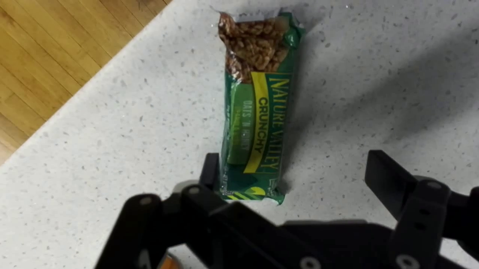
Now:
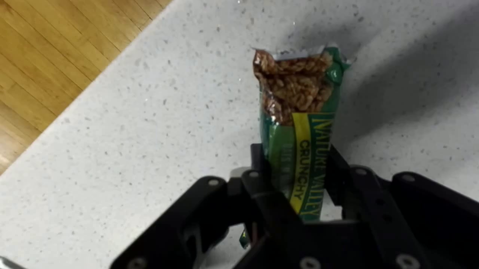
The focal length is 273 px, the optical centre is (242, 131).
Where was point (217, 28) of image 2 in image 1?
[192, 50]
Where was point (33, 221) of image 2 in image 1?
[8, 234]
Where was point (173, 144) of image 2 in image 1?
[149, 160]
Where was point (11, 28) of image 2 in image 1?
[12, 40]
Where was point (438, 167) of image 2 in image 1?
hidden
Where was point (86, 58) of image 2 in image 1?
[84, 71]
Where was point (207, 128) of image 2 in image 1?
[182, 145]
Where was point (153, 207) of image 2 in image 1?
hidden
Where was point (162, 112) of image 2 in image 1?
[138, 128]
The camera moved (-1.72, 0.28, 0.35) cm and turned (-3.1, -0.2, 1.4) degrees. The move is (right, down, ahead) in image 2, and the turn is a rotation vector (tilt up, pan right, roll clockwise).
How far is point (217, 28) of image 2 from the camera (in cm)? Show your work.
Same point in image 1: (192, 50)
Lens distortion: small
Without the rotation = (192, 50) rotated by (3.1, 0.2, -1.4) degrees = (190, 35)
Disparity in x = 190 - 217 = -27 px
Pixels from centre = 190 - 242 = -52 px
Depth = (focal length * move right - pixels from centre * move ahead) / disparity = (273 * (-1.72) - (-52) * 0.35) / (-27) = (-469.56 - (-18.2)) / (-27) = -451.36 / (-27) = 16.7 cm
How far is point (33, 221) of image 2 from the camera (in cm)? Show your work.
Same point in image 1: (8, 234)
Lens distortion: small
Without the rotation = (8, 234) rotated by (3.1, 0.2, -1.4) degrees = (16, 223)
Disparity in x = 16 - 33 = -17 px
Pixels from centre = 16 - 242 = -226 px
Depth = (focal length * move right - pixels from centre * move ahead) / disparity = (273 * (-1.72) - (-226) * 0.35) / (-17) = (-469.56 - (-79.1)) / (-17) = -390.46 / (-17) = 23.0 cm
